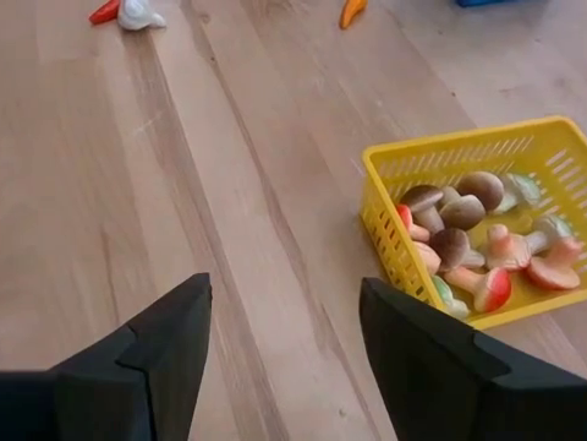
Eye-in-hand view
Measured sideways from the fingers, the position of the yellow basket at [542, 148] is 19 cm to the right.
